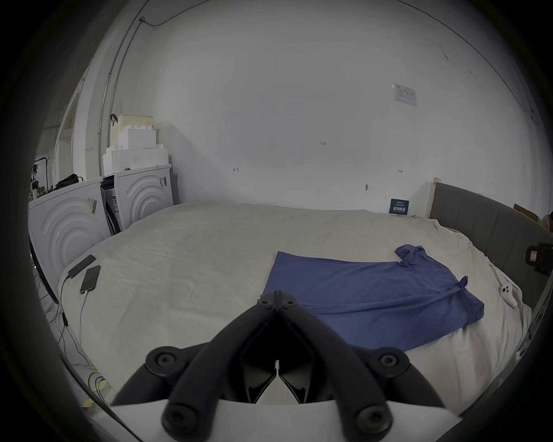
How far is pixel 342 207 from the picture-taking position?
113.8 cm

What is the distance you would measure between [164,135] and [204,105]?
0.524m

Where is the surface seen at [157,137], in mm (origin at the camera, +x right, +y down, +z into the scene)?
(-1201, -853, 1210)

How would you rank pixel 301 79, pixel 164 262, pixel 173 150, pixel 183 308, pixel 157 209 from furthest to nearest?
pixel 173 150 → pixel 157 209 → pixel 301 79 → pixel 164 262 → pixel 183 308

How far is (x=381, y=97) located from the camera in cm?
79.5

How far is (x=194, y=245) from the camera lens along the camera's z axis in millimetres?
572

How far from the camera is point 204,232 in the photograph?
0.683 metres

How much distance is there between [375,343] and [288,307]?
0.306 metres

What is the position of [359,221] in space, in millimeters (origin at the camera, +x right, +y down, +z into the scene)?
(469, -1, 857)

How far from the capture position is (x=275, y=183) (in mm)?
1178

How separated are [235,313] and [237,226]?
0.494 meters

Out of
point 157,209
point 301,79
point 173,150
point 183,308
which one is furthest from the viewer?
point 173,150

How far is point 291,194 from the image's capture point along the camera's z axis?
1183mm

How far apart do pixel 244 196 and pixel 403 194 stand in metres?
1.261

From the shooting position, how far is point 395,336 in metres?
0.227

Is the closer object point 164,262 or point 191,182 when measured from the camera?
point 164,262

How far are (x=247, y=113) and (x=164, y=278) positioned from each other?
3.839 ft

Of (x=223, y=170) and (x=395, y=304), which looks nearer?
(x=395, y=304)

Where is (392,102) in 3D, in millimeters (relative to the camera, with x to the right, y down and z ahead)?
(851, -877, 786)

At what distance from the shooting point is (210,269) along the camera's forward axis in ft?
1.465

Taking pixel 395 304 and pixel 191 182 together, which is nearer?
pixel 395 304

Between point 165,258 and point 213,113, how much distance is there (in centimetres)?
116.7

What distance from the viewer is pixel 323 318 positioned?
0.993 feet
